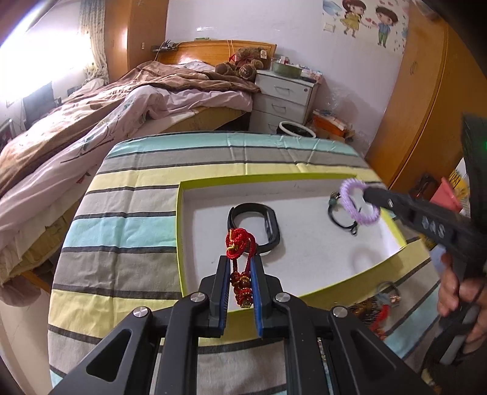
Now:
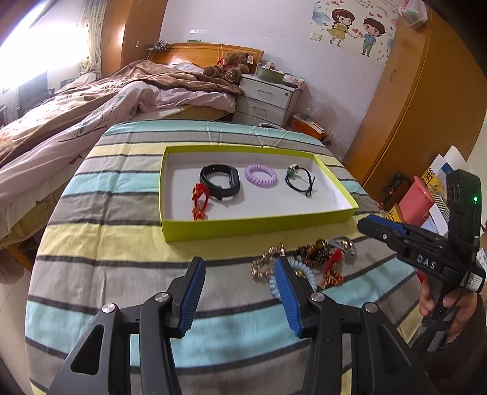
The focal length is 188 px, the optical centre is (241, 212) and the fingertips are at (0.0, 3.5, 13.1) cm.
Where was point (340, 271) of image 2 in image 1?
[383, 327]
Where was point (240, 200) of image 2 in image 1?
[281, 254]
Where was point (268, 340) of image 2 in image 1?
out of view
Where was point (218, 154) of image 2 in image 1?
[247, 186]
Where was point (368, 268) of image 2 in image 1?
[408, 314]
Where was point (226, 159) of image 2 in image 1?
[258, 191]
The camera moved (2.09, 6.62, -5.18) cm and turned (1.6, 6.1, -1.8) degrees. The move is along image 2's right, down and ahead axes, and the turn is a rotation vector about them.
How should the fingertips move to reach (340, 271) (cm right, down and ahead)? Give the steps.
Match in image 1: (383, 327)
Lens distortion: too large to triangulate
Depth ≈ 20.4 cm
Right of the camera ≈ 12.4 cm
Down from the camera ≈ 7.4 cm
From the fingertips = (right, down, depth) - fingertips = (12.4, 7.4, 20.4) - (0.0, 3.5, 13.1) = (12.4, 3.9, 7.3) cm
Between the fingers? no
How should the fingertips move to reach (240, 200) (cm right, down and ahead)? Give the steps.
Match in image 1: (281, 254)
Lens distortion: small
With the camera's turn undone = (281, 254) rotated by (-1.6, -6.1, 1.8) degrees = (259, 260)
Shift in y = 260 - 200 = 60 px
Pixels from centre = 260 - 212 = 48 px
Depth = (focal length * move down - pixels from centre * move ahead) / shift = (188 * 6.62 - 48 * (-5.18)) / 60 = (1244.56 - (-248.64)) / 60 = 1493.2 / 60 = 24.9 cm
Right of the camera = (x - centre x) * depth / focal length = (240 - 241) * 24.9 / 188 = -0.1 cm
Down from the camera = (y - centre y) * depth / focal length = (200 - 212) * 24.9 / 188 = -1.6 cm
From the fingertips = (right, down, depth) - fingertips = (-0.1, -1.6, 24.9) - (0.0, 3.5, 13.1) = (-0.1, -5.1, 11.8) cm
Between the fingers? no
